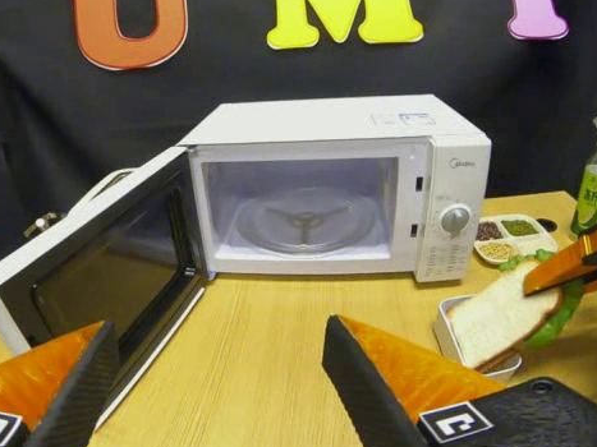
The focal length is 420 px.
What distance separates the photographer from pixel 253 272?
62.4 centimetres

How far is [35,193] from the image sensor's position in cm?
89.1

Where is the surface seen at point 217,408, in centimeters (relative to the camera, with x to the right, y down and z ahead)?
(-7.8, 23.8, 40.9)

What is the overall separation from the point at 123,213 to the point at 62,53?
2.116 ft

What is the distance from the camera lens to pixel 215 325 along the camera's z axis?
53.5 cm

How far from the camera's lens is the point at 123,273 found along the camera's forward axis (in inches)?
16.01

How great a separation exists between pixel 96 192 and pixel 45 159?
1.414 ft

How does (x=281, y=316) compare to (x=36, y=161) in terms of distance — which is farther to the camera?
(x=36, y=161)

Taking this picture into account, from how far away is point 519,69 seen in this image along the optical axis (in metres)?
0.768

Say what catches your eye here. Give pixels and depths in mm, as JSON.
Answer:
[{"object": "small white tray", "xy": [442, 321], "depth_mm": 469}, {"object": "white microwave", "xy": [340, 199], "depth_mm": 723}]

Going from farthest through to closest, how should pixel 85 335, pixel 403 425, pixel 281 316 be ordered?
pixel 281 316, pixel 85 335, pixel 403 425

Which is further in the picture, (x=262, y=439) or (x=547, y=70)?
(x=547, y=70)

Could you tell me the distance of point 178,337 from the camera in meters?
0.511

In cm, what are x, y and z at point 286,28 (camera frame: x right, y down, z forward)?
(-1.2, -45.8, 76.4)

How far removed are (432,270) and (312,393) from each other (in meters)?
0.262

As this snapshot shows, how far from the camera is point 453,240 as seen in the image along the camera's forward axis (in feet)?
1.754

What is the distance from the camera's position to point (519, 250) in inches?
24.29

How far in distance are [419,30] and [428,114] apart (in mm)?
352
